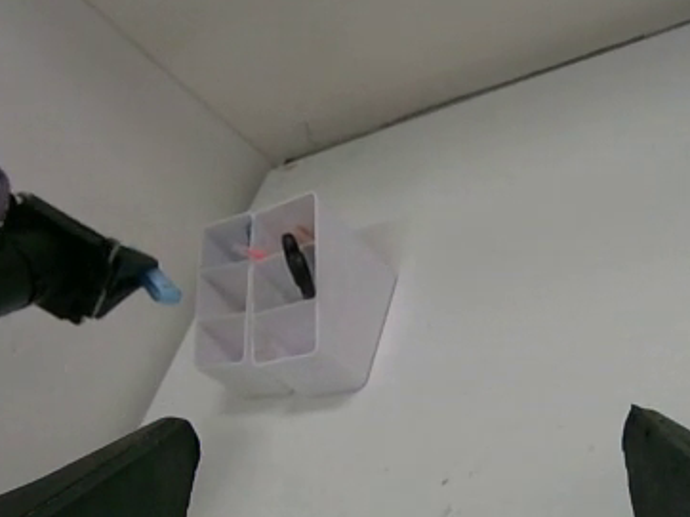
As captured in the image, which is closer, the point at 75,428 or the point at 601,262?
the point at 601,262

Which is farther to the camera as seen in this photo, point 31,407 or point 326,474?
point 31,407

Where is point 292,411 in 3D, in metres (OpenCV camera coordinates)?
(-0.054, 0.160, 0.787)

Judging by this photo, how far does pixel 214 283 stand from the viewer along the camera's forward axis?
2.826 feet

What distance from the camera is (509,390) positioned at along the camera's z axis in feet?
1.967

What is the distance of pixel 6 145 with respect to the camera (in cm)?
98.2

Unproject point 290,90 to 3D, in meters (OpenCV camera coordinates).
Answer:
(-0.072, -0.229, 1.084)

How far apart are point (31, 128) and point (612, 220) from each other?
73.3 centimetres

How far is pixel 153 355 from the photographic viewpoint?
1053 mm

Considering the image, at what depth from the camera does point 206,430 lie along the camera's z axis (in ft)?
2.867

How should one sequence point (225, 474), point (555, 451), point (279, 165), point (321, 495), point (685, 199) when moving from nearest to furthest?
point (555, 451) → point (685, 199) → point (321, 495) → point (225, 474) → point (279, 165)

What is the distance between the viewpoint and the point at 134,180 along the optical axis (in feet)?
3.572

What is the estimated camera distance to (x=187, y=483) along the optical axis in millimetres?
147

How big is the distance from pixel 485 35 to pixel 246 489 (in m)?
0.564

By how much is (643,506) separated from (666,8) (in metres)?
0.747

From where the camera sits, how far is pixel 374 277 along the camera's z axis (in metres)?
0.768

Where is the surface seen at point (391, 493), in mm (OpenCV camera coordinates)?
(39, 197, 620)

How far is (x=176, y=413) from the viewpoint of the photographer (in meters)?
0.946

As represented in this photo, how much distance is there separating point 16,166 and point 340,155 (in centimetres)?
40.6

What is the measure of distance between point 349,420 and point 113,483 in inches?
24.19

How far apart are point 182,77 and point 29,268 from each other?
25.55 inches

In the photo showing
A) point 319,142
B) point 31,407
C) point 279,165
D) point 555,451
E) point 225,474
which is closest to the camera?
point 555,451

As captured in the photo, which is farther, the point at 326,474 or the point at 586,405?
the point at 326,474
